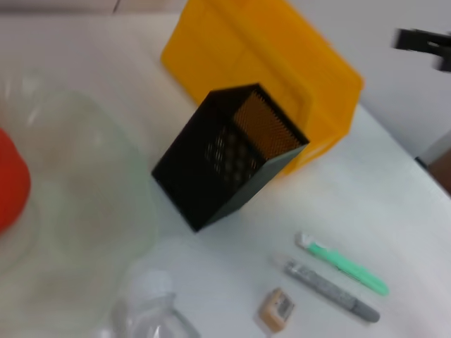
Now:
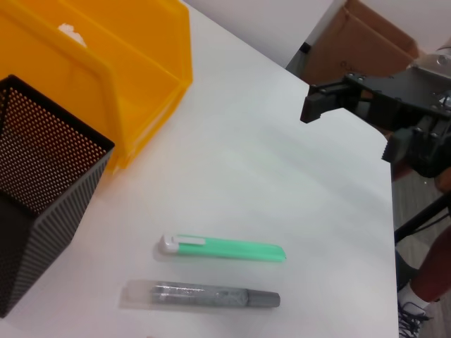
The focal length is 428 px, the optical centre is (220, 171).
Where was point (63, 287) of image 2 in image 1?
[232, 235]
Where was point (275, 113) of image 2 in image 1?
[399, 188]
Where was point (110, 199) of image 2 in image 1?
[267, 195]
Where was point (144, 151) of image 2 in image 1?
[295, 174]
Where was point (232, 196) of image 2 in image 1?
[353, 231]
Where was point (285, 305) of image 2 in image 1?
[381, 325]
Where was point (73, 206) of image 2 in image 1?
[271, 172]
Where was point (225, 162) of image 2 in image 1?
[352, 206]
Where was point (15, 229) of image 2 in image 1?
[250, 164]
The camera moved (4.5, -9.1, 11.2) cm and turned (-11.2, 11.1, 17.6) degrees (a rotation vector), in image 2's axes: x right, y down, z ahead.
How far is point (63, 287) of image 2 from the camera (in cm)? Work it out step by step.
In image 1: (232, 235)
Lens distortion: small
With the camera's turn undone = (232, 235) rotated by (11.2, -11.1, -17.6) degrees = (156, 158)
Parallax in y = 158 - 287 = -129 px
Pixels from centre = 158 - 171 = -13 px
Depth = (focal length * move down - pixels from centre * move ahead) / parallax = (428 * (-9.1) - (-13) * 11.2) / (-129) = (-3894.8 - (-145.6)) / (-129) = -3749.2 / (-129) = 29.1 cm
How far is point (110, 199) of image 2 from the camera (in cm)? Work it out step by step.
In image 1: (267, 195)
Lens distortion: small
With the camera's turn undone = (267, 195) rotated by (11.2, -11.1, -17.6) degrees = (177, 109)
Parallax in y = 109 - 199 = -90 px
Pixels from centre = 109 - 171 = -62 px
Depth = (focal length * move down - pixels from centre * move ahead) / parallax = (428 * (-9.1) - (-62) * 11.2) / (-90) = (-3894.8 - (-694.4)) / (-90) = -3200.4 / (-90) = 35.6 cm
